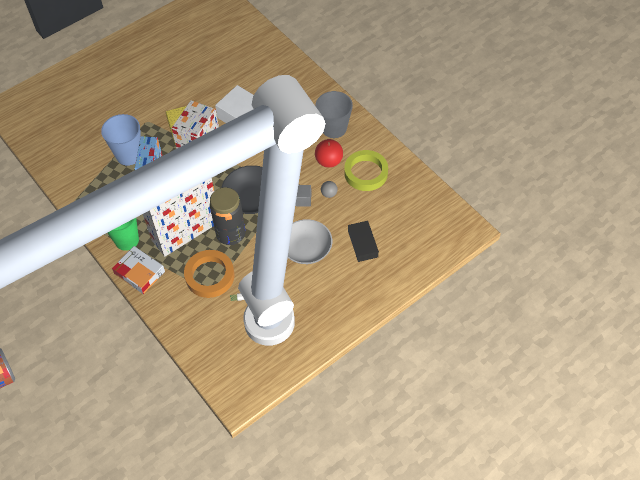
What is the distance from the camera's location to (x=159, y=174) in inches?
50.98

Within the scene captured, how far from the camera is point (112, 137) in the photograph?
211.4cm

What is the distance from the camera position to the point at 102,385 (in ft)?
8.957

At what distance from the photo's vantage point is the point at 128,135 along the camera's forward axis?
2136 mm

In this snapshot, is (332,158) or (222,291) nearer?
(222,291)

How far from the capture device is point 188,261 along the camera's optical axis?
1957 millimetres

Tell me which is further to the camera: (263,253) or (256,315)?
(256,315)

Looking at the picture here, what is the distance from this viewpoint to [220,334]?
188.7cm

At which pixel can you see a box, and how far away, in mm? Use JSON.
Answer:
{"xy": [138, 269], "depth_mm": 1944}

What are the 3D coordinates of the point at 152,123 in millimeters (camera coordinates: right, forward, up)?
(-422, 2201, 293)

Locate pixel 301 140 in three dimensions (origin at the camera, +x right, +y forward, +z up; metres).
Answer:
(-0.029, 1.358, 0.155)

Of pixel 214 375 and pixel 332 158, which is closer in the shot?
pixel 214 375

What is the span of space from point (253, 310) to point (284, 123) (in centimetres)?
55.7

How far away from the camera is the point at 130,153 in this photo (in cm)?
208.7

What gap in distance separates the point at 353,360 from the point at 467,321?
395mm

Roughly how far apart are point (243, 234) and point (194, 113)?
0.299 m

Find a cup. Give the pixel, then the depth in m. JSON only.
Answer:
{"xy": [334, 110], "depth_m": 2.176}

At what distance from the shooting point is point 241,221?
76.94 inches

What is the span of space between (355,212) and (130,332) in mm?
1104
